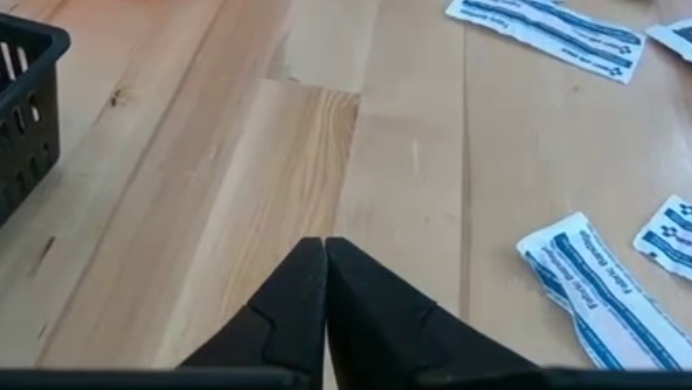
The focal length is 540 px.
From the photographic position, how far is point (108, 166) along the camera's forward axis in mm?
199

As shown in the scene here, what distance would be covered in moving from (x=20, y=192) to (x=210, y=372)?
0.174 m

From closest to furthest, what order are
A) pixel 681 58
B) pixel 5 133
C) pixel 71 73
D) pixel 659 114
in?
pixel 5 133 → pixel 71 73 → pixel 659 114 → pixel 681 58

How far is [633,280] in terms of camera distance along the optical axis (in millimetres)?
195

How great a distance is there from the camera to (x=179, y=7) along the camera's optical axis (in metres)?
0.266

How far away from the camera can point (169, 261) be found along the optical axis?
17.7 cm

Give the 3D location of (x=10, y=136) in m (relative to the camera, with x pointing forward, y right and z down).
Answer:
(0.152, -0.103, -0.018)

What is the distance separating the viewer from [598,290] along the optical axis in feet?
0.623

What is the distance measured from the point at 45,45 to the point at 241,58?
99 mm

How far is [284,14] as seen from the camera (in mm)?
271

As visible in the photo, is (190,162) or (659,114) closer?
(190,162)

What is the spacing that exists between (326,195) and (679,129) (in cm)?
15.8

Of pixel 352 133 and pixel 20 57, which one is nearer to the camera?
pixel 20 57

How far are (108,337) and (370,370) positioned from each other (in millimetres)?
114

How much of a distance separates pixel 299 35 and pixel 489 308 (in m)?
0.156

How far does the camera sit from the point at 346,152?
0.216m

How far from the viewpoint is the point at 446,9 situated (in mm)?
286

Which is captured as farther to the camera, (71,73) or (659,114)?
(659,114)

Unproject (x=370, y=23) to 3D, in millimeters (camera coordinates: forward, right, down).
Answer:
(272, 12, -87)

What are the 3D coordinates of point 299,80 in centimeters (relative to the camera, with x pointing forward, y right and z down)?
(24.0, -2.1, -5.2)

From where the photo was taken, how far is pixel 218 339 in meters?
0.064

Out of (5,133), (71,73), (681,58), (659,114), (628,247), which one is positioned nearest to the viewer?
(5,133)

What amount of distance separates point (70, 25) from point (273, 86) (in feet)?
0.368
